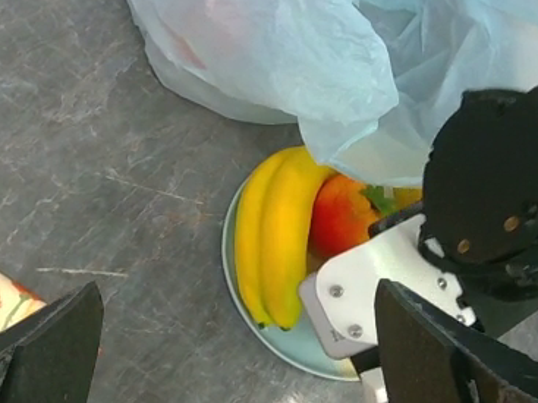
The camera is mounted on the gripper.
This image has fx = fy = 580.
A lid slides in horizontally and hides the red fruit near (x=349, y=205) only after hiding the yellow fruit near (x=255, y=188). From which side of the image does it enter: right or left?
Answer:
left
Would a coin placed midway between the yellow fruit near (x=255, y=188) and the red fruit near (x=349, y=205) be on the right of the red fruit near (x=349, y=205) in the photo?
Answer:
no
